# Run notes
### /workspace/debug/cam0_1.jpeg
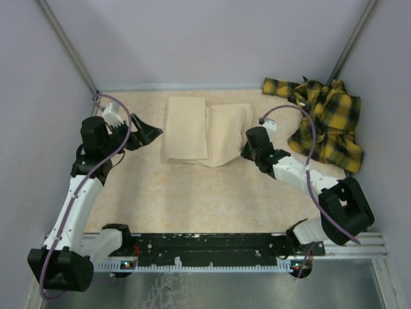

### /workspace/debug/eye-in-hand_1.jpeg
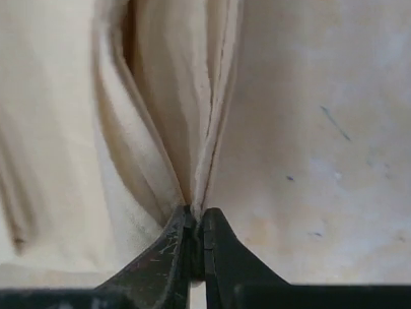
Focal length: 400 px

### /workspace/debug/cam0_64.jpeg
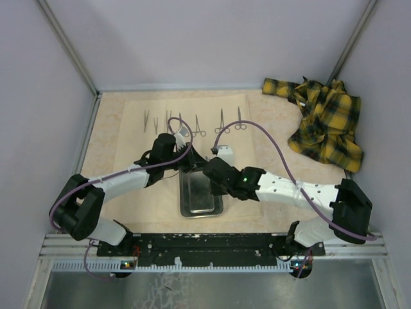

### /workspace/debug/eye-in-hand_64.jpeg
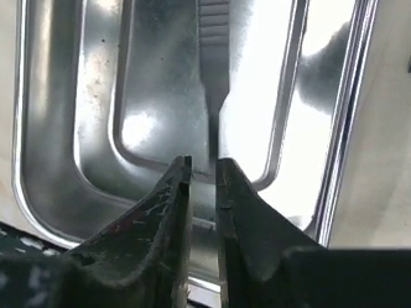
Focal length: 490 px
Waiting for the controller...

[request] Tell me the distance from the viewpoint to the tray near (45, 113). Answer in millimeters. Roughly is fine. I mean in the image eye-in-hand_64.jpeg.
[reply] 257 mm
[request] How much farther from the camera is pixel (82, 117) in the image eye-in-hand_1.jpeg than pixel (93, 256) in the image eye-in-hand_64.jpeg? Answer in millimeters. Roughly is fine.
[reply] 162 mm
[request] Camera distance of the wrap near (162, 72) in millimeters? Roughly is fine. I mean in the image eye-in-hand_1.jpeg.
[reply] 209 mm
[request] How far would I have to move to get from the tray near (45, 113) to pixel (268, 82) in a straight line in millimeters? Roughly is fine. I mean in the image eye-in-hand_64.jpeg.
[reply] 118 mm
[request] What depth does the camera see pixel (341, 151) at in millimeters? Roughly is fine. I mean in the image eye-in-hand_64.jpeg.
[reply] 195 mm
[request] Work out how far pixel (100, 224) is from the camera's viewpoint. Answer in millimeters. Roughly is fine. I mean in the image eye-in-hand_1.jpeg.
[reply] 238 mm
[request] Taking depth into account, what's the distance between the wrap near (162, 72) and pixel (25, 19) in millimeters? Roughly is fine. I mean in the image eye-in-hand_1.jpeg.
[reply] 109 mm
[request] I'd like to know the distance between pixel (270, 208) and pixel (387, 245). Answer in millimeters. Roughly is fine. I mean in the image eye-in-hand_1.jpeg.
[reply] 65 mm
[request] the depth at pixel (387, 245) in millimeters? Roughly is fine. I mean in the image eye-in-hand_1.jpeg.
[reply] 206 mm
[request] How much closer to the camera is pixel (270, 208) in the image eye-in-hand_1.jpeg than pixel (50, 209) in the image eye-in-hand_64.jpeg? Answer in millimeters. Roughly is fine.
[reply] 35 mm
